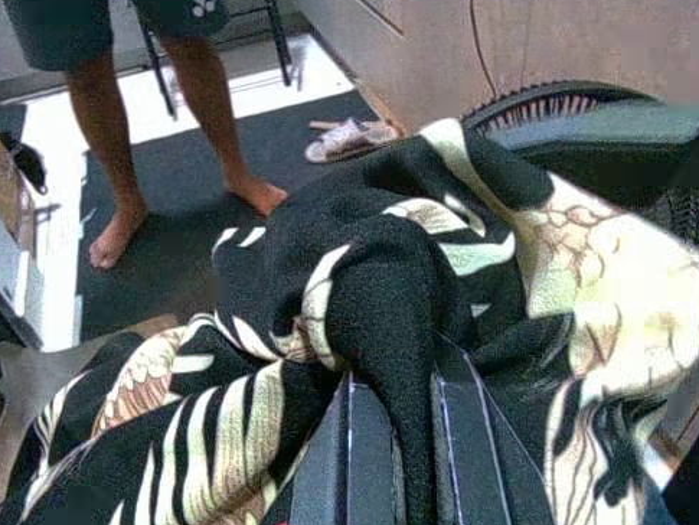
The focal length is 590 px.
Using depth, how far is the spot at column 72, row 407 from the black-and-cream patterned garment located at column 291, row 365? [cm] Approximately 7.8 centimetres.
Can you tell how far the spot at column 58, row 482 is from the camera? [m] Approximately 0.114 metres.
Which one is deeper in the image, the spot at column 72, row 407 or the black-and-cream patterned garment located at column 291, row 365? The spot at column 72, row 407.
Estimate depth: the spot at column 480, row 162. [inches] Approximately 5.0 inches.
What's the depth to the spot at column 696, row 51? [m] Approximately 0.632 metres.
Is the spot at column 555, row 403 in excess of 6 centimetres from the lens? Yes.
